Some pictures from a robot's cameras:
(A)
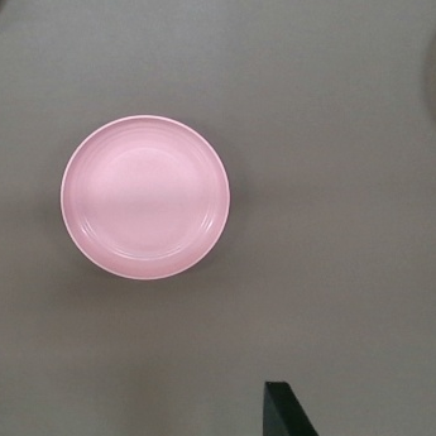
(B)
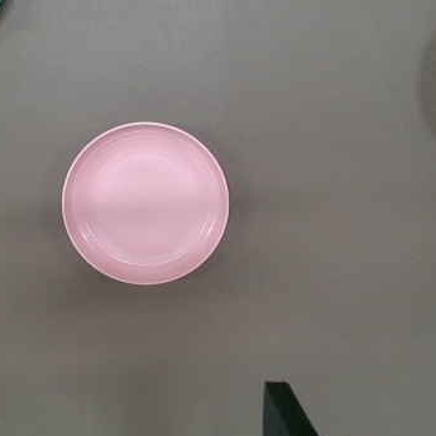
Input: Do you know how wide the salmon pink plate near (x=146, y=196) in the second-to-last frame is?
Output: 0.198 m
